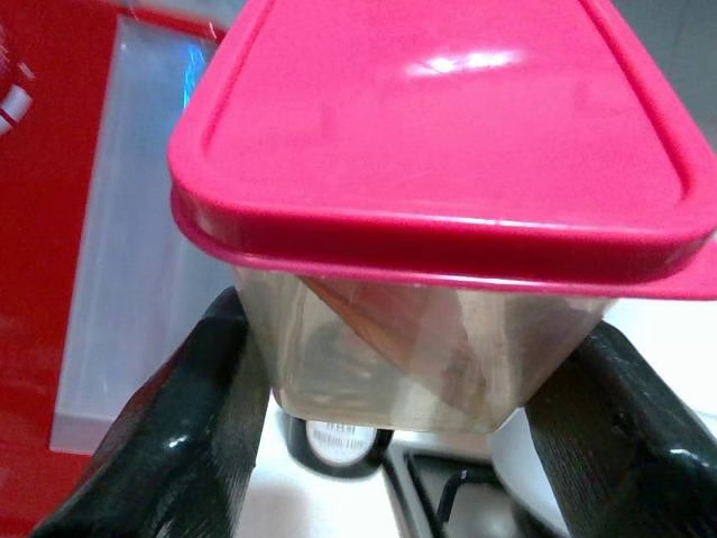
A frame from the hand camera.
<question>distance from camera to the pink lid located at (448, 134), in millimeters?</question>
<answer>It's 61mm away.</answer>
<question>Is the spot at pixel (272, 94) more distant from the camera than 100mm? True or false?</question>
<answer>false</answer>
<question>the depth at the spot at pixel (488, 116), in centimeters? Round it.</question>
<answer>6cm.</answer>
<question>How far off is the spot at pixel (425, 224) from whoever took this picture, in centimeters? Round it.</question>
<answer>Estimated at 5cm.</answer>
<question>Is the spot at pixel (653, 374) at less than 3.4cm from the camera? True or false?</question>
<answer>false</answer>
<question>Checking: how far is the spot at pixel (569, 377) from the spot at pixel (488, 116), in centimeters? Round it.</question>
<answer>My estimate is 4cm.</answer>
